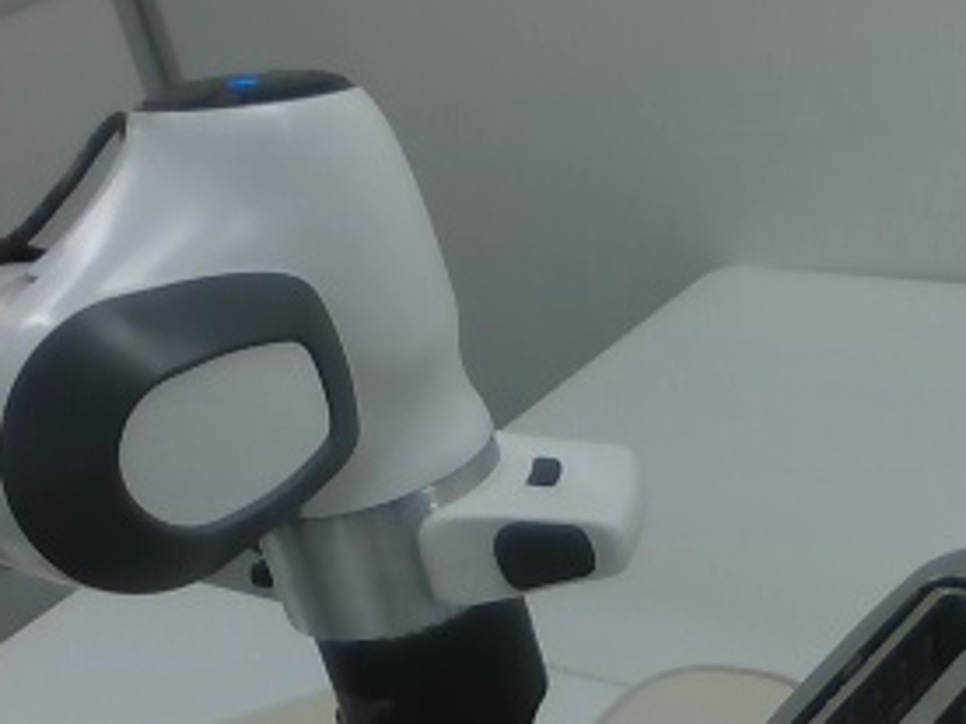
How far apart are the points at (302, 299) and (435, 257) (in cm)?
6.2
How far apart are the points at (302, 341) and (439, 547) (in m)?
0.092
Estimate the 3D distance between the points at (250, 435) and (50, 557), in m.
0.067
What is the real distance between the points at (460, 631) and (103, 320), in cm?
17.4
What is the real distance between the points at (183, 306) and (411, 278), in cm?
8.3
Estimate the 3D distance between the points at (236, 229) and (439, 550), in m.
0.124
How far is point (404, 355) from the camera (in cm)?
67.0
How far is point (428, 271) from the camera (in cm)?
67.6
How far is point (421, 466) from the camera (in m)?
0.686
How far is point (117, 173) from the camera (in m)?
0.639
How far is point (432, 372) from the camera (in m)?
0.684
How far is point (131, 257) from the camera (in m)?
0.615
